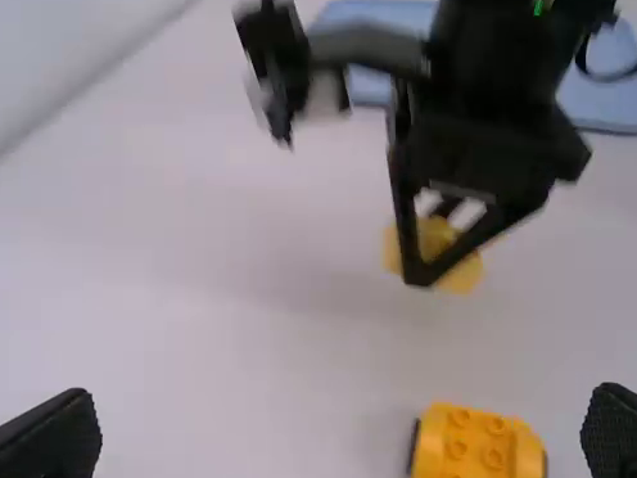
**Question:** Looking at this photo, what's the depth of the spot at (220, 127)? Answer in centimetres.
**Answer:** about 48.5 centimetres

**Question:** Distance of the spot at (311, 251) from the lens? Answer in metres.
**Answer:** about 0.360 metres

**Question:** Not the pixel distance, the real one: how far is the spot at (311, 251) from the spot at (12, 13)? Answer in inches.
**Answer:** about 14.8 inches

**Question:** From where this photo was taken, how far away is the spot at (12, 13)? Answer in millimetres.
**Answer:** about 476 millimetres

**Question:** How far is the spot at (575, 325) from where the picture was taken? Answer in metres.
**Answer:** about 0.303 metres

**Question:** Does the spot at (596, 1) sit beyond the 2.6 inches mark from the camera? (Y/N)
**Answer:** Y

